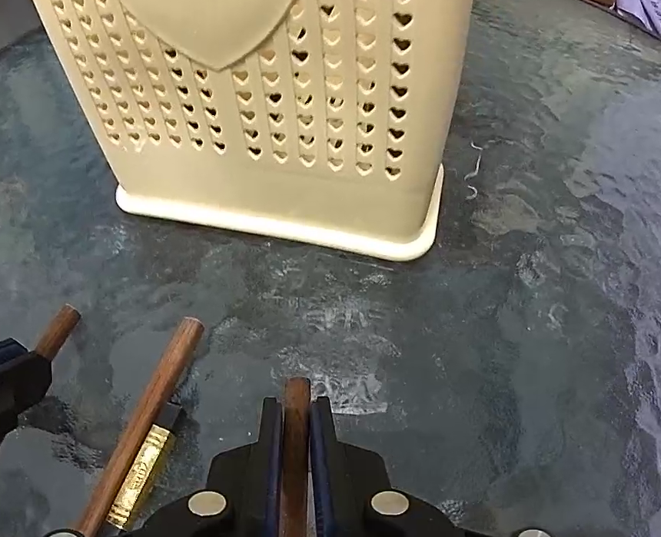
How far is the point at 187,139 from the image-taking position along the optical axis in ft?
0.500

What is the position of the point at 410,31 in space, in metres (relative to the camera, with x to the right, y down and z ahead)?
(0.020, -0.057, 0.102)

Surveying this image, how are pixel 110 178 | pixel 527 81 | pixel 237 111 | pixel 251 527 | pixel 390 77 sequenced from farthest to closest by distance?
1. pixel 527 81
2. pixel 110 178
3. pixel 237 111
4. pixel 390 77
5. pixel 251 527

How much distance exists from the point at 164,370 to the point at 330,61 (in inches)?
4.00

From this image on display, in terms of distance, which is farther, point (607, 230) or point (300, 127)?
point (607, 230)

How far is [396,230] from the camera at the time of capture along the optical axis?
16.2 centimetres

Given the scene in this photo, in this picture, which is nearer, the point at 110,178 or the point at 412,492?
the point at 412,492

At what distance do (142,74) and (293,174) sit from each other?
0.060 meters

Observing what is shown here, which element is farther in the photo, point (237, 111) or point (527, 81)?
point (527, 81)

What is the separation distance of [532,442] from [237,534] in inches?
3.74

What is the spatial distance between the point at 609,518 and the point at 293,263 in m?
0.138

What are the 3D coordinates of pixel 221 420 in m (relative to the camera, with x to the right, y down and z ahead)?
(-0.032, 0.045, 0.133)

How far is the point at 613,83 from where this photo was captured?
26.7 cm

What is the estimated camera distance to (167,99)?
0.459ft

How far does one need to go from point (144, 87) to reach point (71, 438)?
0.380 ft

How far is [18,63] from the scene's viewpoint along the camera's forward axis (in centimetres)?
31.6

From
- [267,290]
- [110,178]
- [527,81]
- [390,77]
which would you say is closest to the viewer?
[390,77]

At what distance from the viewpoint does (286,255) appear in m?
0.172

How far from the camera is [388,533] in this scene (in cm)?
7.2

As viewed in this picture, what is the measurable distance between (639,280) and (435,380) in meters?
0.101

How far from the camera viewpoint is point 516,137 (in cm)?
21.9

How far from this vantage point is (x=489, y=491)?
0.119 meters

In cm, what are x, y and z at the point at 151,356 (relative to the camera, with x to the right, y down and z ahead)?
(-5.9, 2.9, 14.7)
